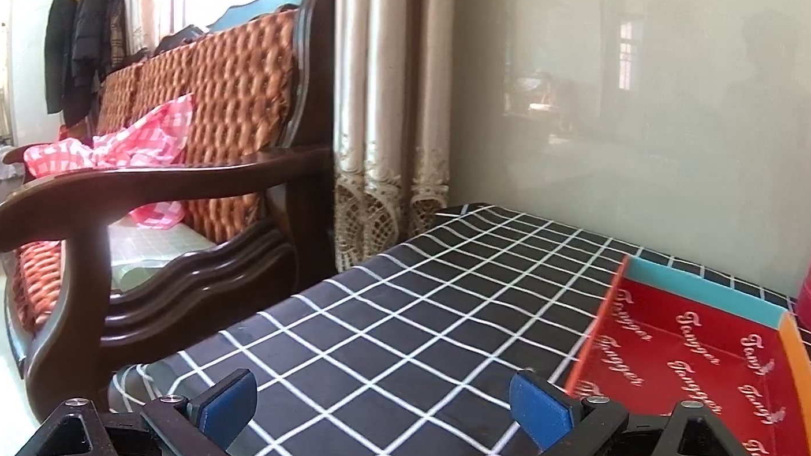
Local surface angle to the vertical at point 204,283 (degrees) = 59
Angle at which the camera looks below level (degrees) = 20
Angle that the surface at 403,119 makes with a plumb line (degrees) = 2
